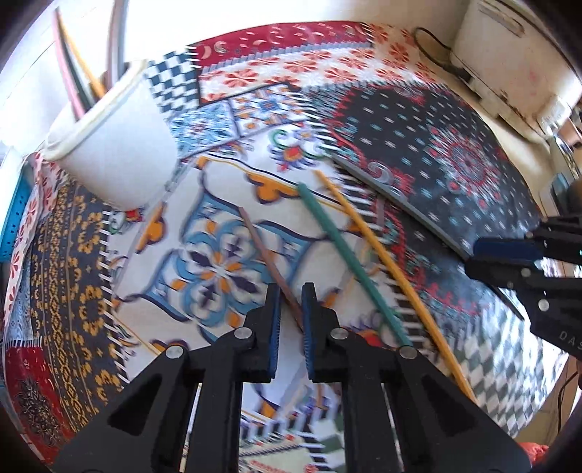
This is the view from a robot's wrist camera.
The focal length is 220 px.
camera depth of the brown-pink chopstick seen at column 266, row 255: 0.14 metres
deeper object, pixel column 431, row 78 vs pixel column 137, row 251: pixel column 431, row 78
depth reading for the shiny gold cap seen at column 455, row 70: not found
